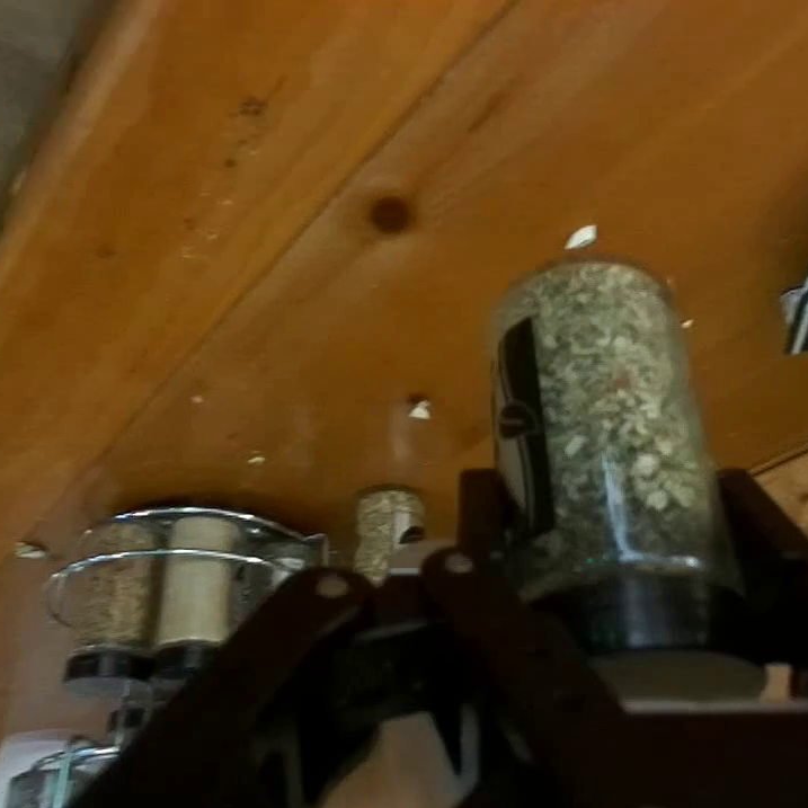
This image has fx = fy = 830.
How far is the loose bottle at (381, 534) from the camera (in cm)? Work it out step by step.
True span ≈ 3.9 cm
Edges: (355, 534), (421, 536)
Apparent span = √((421 − 355)² + (536 − 534)²) = 66 px
Depth = focal length × true span ÷ apparent span = 830 × 3.9 ÷ 66 = 49.0 cm
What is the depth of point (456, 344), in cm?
38.3
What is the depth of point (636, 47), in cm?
26.0
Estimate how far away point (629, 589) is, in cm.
12.8
